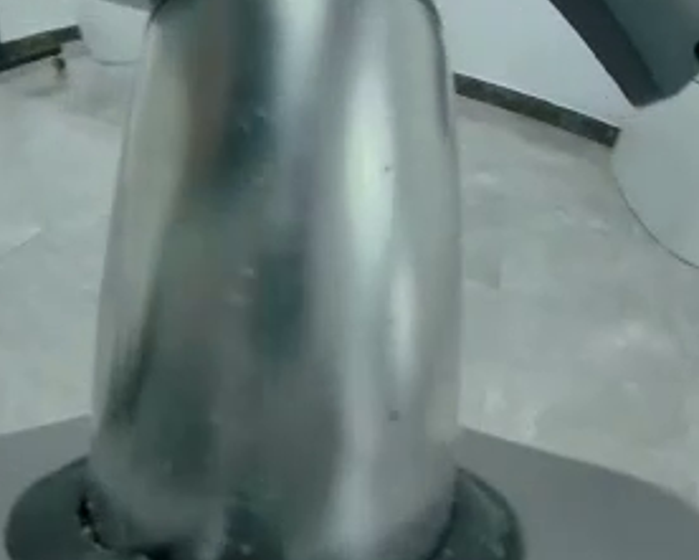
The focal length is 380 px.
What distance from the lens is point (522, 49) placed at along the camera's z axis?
56.85 inches

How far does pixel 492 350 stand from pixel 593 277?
0.391m

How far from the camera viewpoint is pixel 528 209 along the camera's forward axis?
3.258 feet

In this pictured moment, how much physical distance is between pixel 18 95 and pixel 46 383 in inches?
52.00

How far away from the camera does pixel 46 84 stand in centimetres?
109.5

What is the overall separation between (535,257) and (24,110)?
62.79 inches

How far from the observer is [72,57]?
1378mm

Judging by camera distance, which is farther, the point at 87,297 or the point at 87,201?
the point at 87,201

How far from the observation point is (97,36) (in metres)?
1.208

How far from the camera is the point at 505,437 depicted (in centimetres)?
53.2

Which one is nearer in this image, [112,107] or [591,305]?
[591,305]

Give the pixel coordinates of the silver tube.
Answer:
(277,231)

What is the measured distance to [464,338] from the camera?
0.646 m

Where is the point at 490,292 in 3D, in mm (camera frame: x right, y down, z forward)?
(265, 28, 732)

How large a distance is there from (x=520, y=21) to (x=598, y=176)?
0.728 metres

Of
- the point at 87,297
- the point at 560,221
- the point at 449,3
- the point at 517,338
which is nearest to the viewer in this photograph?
the point at 87,297

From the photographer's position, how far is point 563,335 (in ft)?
2.265

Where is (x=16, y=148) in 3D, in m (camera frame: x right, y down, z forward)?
(-0.911, -0.331, 0.764)
